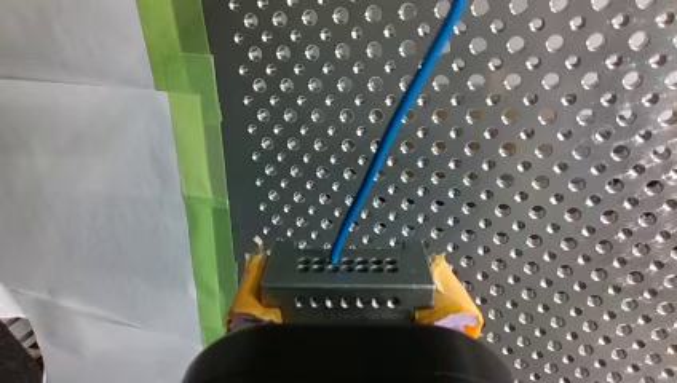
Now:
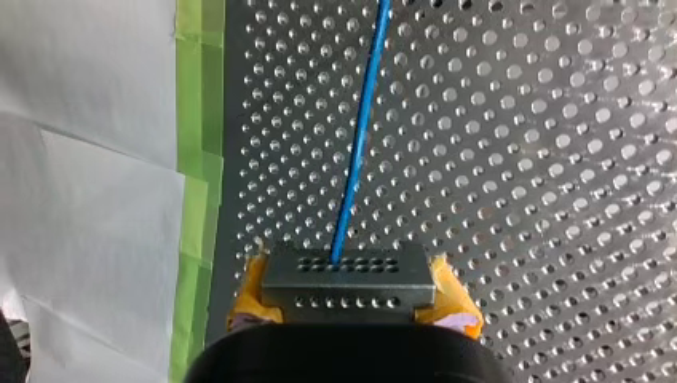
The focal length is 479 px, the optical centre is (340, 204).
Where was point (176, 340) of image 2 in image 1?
[203, 301]
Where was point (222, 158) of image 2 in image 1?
[211, 59]
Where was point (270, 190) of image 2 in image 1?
[284, 87]
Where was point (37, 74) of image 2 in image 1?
out of view
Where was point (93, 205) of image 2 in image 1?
[63, 161]
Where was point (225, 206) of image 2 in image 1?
[229, 122]
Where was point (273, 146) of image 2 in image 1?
[277, 22]
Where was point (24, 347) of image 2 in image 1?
[31, 345]
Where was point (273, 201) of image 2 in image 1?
[291, 101]
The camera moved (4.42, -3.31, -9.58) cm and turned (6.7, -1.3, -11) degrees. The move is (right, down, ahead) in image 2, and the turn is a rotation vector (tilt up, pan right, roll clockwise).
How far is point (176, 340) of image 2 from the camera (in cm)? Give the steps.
Match in image 1: (203, 301)
Lens distortion: small
With the camera's turn undone = (203, 301) rotated by (-6.7, 1.3, 11) degrees = (189, 332)
Parallax in x = 189 - 176 = 13 px
Pixels from centre = 189 - 340 = -151 px
Depth = (focal length * move right - pixels from centre * move ahead) / parallax = (479 * 4.42 - (-151) * (-9.58)) / 13 = (2117.18 - 1446.58) / 13 = 670.6 / 13 = 51.6 cm
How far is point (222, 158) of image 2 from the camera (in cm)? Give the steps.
Match in image 1: (211, 59)
Lens distortion: small
With the camera's turn undone = (211, 59) rotated by (-6.7, 1.3, 11) degrees = (250, 99)
Parallax in y = 99 - 158 = -59 px
Pixels from centre = 99 - 204 = -105 px
Depth = (focal length * move down - pixels from centre * move ahead) / parallax = (479 * (-3.31) - (-105) * (-9.58)) / (-59) = (-1585.49 - 1005.9) / (-59) = -2591.39 / (-59) = 43.9 cm
